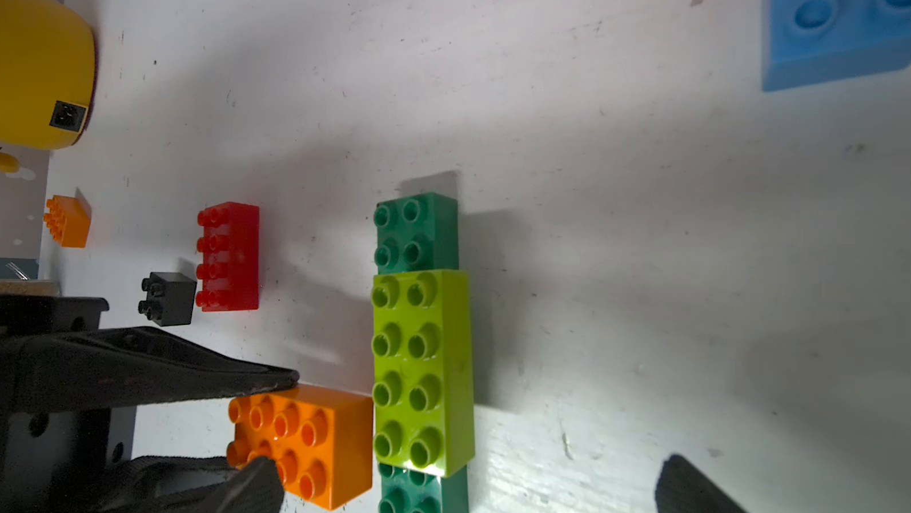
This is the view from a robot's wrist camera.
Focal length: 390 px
Q1. Can you tell me whether the small black brick located at [167, 299] is more than 57cm from the gripper's fingertips in a straight line? (Y/N)
A1. N

Q2. Which lateral direction in the image, right or left, should the loose red brick located at [229, 256] be shifted to align with the gripper?
A2. right

